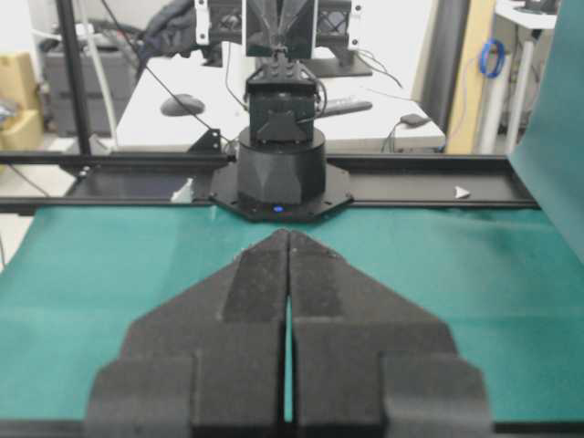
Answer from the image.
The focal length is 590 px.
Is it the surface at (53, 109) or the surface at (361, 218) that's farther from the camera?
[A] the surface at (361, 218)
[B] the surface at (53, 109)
[B] the surface at (53, 109)
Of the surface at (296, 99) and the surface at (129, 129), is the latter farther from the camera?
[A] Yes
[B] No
[A] Yes
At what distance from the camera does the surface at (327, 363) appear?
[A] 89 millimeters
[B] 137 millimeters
[A] 89 millimeters
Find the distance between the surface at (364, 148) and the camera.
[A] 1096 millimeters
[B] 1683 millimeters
[A] 1096 millimeters
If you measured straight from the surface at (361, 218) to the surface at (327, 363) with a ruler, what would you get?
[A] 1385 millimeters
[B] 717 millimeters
[B] 717 millimeters
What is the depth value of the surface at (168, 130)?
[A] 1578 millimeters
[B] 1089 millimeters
[B] 1089 millimeters
